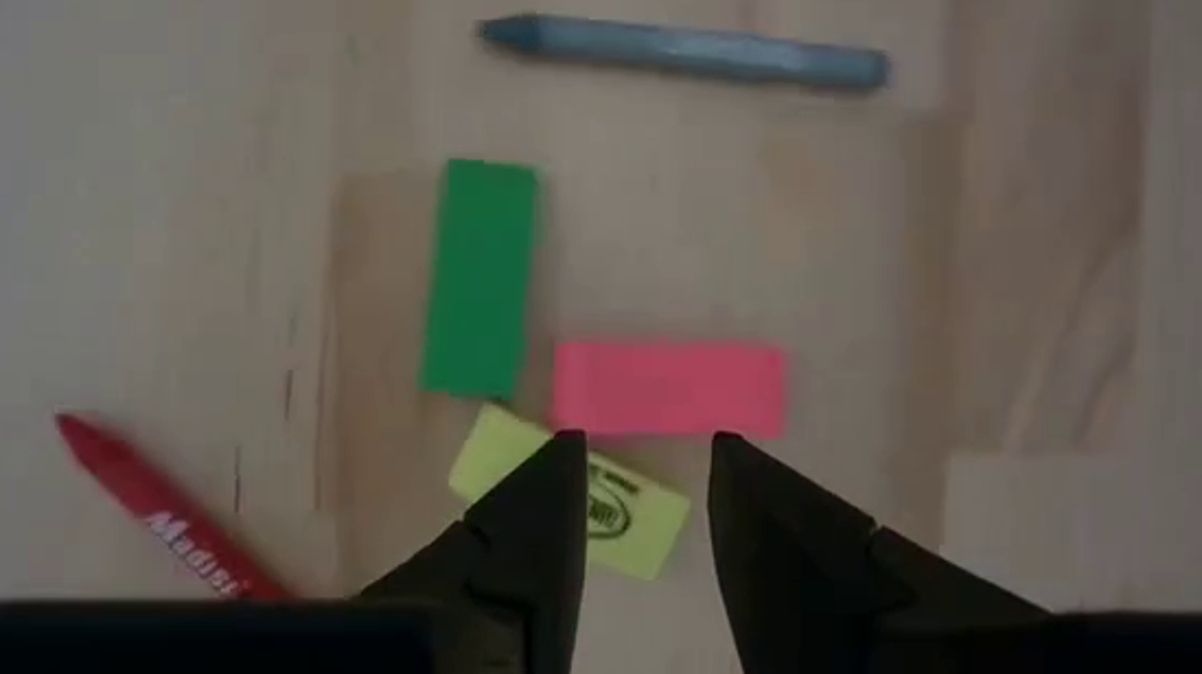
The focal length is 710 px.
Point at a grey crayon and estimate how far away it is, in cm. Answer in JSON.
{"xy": [688, 49], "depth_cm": 15.1}
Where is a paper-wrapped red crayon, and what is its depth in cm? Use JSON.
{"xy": [158, 510], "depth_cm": 14.2}
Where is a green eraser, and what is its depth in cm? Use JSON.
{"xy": [480, 279], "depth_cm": 14.8}
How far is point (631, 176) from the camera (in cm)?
15.4
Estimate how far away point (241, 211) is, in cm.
14.5
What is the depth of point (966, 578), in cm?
6.3
